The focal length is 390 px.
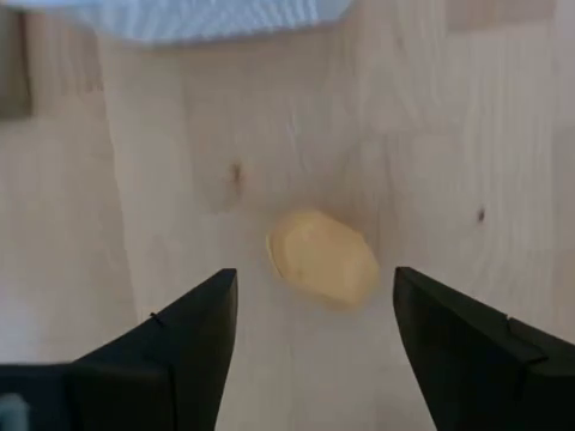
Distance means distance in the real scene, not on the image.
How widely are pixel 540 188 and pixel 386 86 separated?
9.3 centimetres

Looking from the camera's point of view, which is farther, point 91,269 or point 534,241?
point 91,269

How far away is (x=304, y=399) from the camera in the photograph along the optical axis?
225 mm

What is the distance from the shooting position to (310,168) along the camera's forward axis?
208mm

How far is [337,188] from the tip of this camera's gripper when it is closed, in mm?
105

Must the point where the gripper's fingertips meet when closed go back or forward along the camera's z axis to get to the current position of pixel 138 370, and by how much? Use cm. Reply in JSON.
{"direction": "back", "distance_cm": 6.0}

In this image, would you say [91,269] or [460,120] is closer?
[460,120]

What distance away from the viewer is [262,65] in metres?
0.204

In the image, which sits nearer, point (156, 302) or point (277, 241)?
point (277, 241)

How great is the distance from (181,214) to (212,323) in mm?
152

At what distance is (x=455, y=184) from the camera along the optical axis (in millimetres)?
201

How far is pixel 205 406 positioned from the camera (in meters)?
0.075

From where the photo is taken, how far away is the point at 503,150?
19.6 centimetres

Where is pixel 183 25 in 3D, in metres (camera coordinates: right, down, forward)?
(-0.046, -0.085, 0.171)

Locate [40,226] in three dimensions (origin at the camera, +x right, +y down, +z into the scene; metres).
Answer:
(-0.151, 0.007, 0.230)

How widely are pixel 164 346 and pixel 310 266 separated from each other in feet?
0.408

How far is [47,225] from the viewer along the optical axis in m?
0.230

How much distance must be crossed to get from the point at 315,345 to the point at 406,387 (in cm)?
5.6

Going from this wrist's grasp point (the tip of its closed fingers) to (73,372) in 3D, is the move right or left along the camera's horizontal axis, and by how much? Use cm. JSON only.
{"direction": "left", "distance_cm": 2.7}

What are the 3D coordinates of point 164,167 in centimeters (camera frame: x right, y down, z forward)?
(-6.9, -2.7, 21.7)

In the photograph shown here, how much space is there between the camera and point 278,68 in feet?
0.666

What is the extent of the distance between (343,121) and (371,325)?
4.40 inches

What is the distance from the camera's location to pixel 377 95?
19.9 centimetres

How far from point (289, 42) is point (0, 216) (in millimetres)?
202

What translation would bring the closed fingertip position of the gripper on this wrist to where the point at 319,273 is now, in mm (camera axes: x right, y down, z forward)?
(7, 8, 72)
